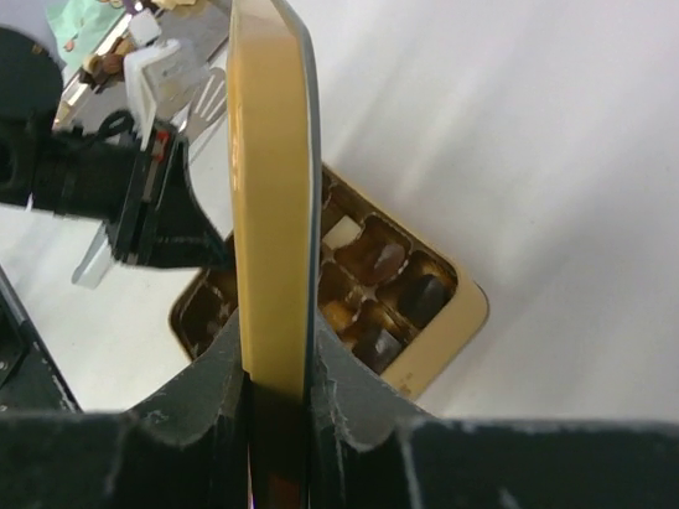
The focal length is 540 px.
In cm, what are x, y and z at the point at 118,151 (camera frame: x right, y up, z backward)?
(-14.8, 6.9, -34.5)

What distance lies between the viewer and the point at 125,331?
53.1cm

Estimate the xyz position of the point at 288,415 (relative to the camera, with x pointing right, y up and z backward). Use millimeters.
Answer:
(-9, -28, -93)

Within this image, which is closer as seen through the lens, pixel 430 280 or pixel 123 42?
pixel 430 280

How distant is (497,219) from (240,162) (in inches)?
12.89

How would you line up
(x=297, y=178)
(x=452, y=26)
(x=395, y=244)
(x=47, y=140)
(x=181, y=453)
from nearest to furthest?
(x=181, y=453)
(x=297, y=178)
(x=47, y=140)
(x=395, y=244)
(x=452, y=26)

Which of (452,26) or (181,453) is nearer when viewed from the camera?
(181,453)

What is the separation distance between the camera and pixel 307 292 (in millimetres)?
86

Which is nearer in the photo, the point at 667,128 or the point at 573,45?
the point at 667,128

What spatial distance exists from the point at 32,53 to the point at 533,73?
334 mm

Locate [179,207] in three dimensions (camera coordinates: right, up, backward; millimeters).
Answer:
(-115, 34, -373)

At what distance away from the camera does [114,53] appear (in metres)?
0.717

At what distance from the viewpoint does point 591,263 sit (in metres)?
0.340

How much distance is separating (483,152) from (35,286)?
564 mm

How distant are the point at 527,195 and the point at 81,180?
0.296 m

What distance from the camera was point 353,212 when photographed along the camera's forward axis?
39.1 cm

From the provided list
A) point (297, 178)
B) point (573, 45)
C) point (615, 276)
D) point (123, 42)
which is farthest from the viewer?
point (123, 42)

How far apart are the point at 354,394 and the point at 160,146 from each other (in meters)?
0.298

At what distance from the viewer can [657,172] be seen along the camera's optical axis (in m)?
0.341

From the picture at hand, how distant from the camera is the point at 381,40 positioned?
0.495 meters

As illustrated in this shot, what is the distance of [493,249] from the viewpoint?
373 mm

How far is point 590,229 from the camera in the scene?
34.8cm

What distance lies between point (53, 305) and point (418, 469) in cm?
67.7
